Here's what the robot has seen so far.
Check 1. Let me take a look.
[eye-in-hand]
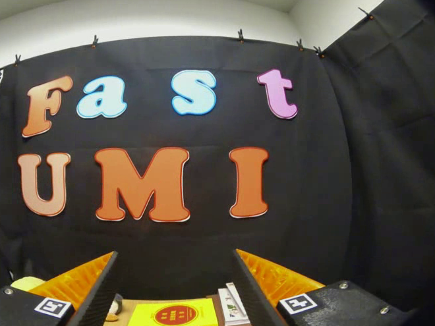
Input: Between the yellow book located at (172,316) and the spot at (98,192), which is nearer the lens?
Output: yellow book located at (172,316)
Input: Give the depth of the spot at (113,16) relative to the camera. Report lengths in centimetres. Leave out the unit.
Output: 110.4
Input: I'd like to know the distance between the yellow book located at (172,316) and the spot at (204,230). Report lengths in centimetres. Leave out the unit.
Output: 38.5
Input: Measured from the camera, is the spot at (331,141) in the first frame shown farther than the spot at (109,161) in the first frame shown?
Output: yes
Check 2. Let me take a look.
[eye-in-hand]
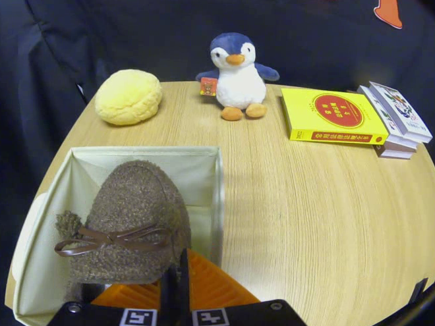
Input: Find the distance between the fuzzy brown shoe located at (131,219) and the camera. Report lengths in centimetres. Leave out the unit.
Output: 12.5
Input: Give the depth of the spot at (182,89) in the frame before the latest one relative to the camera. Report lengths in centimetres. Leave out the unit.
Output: 88.1
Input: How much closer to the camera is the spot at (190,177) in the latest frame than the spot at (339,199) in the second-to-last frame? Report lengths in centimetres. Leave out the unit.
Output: 63.3
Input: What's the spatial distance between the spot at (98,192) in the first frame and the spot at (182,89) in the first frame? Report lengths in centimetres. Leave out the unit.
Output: 60.8
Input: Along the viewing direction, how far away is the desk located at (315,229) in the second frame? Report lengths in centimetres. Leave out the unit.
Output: 34.6
